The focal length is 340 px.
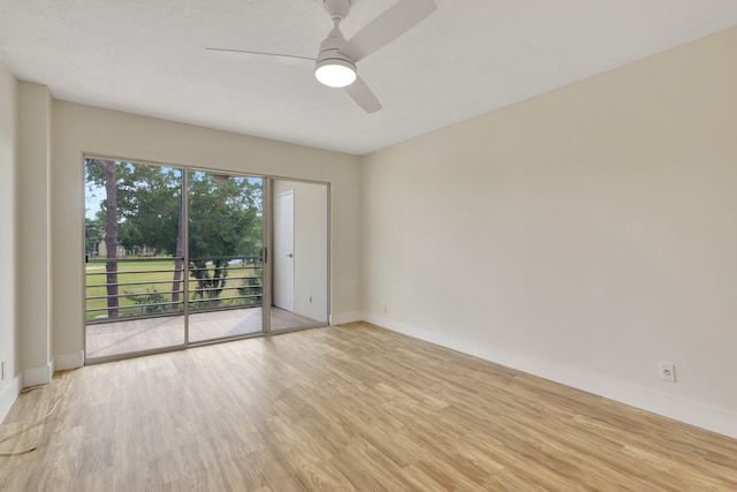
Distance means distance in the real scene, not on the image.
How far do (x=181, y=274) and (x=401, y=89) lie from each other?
3.10 meters

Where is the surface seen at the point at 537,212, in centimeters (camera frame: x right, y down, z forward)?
(156, -31, 310)

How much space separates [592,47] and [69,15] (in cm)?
331

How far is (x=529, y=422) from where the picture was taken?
2293 millimetres

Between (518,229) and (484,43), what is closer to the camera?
(484,43)

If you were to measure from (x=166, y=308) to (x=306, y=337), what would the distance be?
1668mm

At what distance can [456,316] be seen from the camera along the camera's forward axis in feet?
12.5

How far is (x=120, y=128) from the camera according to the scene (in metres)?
3.42

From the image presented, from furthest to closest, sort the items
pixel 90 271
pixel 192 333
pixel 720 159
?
pixel 192 333, pixel 90 271, pixel 720 159

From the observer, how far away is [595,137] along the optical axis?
2.71m

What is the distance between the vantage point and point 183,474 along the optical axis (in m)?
1.77

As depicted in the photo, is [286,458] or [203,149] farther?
[203,149]

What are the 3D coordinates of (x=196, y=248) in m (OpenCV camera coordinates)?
(-2.02, 0.03, 3.94)

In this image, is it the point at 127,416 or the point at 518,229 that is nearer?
the point at 127,416

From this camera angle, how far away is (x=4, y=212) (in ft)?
8.11

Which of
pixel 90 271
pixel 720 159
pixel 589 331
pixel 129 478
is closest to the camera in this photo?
pixel 129 478

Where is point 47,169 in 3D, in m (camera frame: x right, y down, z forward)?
(-2.82, -0.67, 2.95)

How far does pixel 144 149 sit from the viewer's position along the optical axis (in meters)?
3.56

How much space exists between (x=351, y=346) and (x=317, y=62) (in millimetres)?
3046

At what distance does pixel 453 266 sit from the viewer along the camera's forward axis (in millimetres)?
3865

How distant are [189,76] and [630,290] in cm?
381

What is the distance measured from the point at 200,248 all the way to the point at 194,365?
136 cm

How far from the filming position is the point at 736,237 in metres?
2.09
